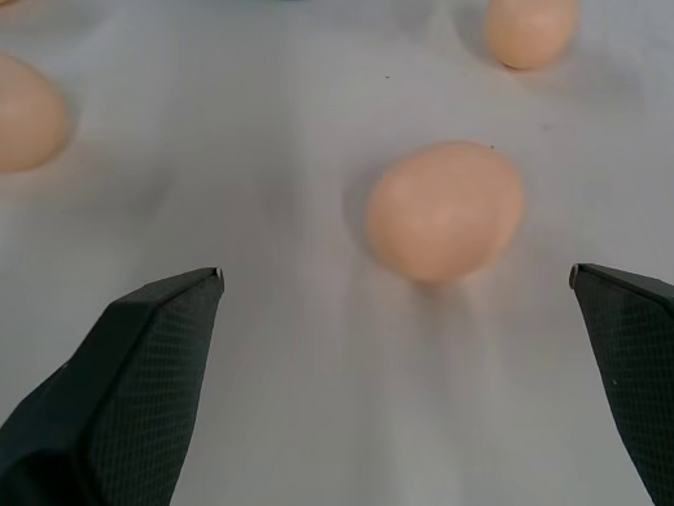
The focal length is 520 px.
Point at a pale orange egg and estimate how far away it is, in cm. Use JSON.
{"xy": [17, 116], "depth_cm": 16.0}
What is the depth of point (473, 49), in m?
0.24
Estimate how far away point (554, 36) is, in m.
0.22
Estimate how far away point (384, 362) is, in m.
0.14
